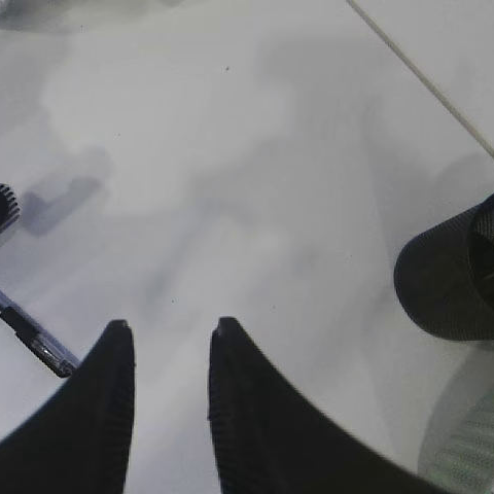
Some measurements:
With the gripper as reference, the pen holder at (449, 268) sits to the right.
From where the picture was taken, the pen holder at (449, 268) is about 28 cm away.
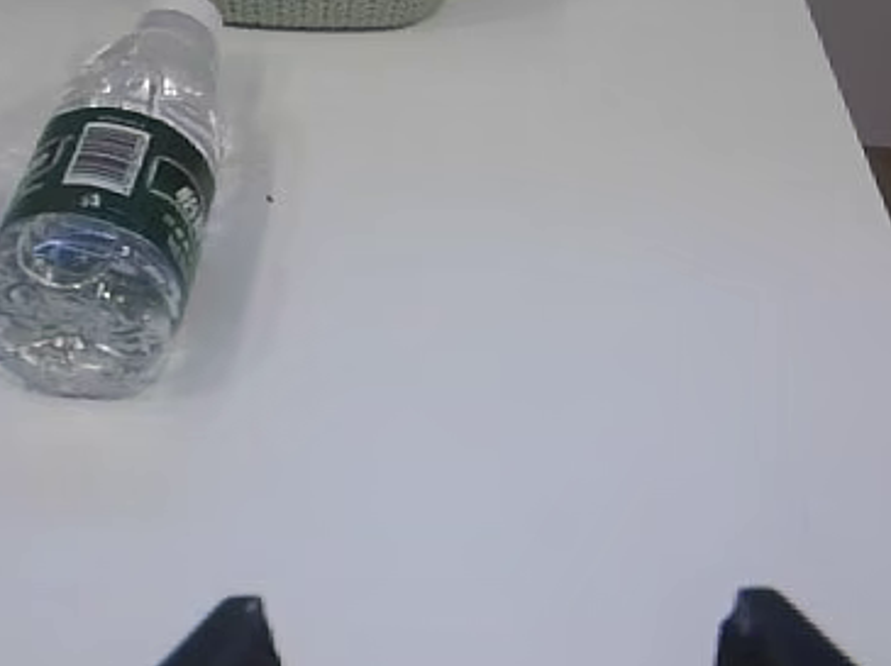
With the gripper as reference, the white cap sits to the left.
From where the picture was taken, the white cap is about 47 cm away.
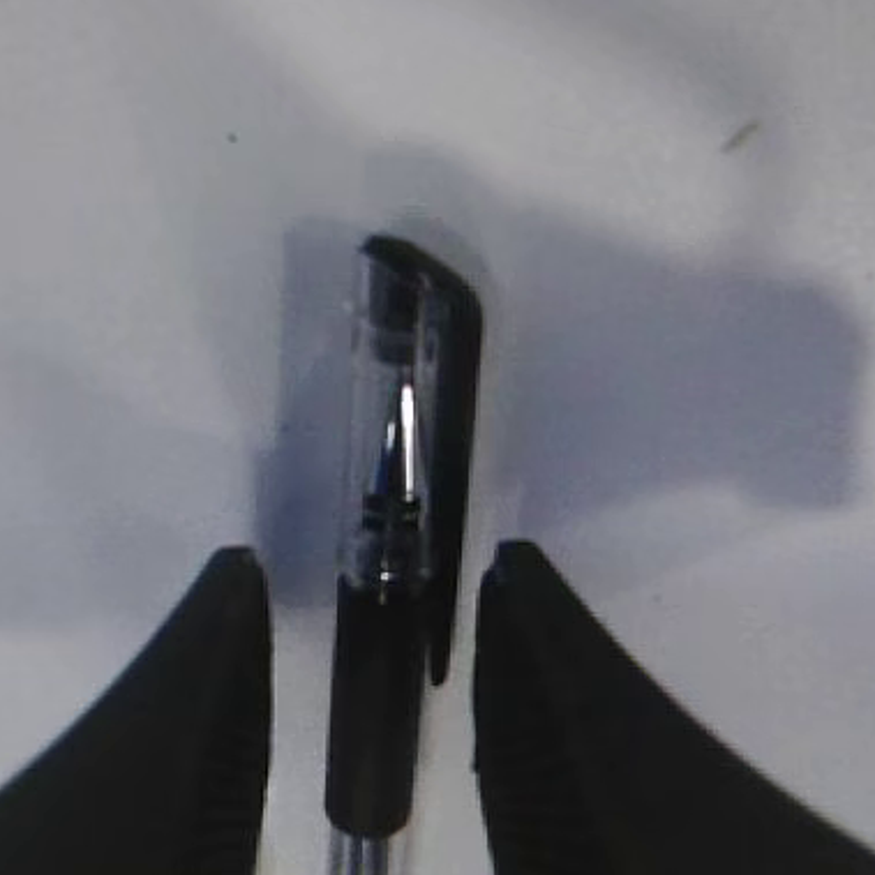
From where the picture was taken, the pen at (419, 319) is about 11 cm away.
